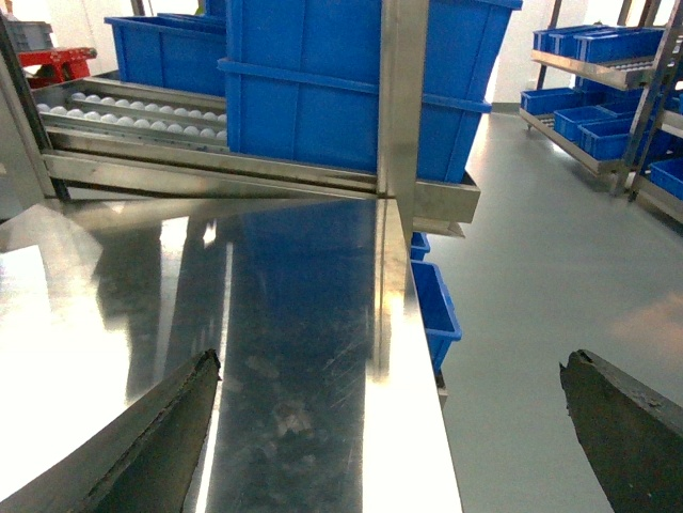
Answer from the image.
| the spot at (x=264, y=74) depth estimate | 0.737 meters |
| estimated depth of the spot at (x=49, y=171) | 0.745 meters |
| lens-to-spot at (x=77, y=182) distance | 0.771 meters |
